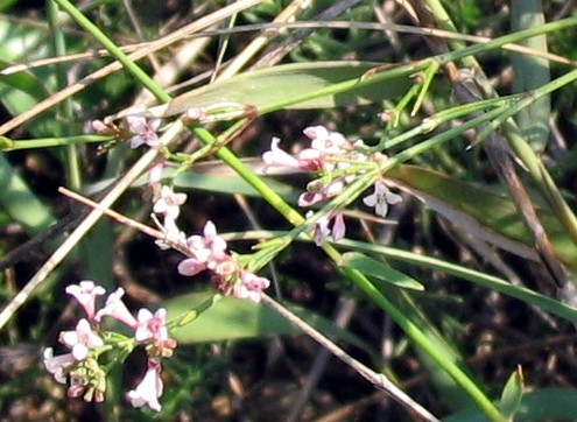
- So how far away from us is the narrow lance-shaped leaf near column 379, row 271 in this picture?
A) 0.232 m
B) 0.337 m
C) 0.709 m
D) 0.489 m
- A
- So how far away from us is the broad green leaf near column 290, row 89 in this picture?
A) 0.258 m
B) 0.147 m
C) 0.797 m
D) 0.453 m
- A
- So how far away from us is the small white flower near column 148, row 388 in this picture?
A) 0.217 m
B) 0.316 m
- A
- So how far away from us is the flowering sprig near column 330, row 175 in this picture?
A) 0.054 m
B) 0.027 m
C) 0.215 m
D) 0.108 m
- C
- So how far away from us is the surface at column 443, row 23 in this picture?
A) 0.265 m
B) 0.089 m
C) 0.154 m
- A
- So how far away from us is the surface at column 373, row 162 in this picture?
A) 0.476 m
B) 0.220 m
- B
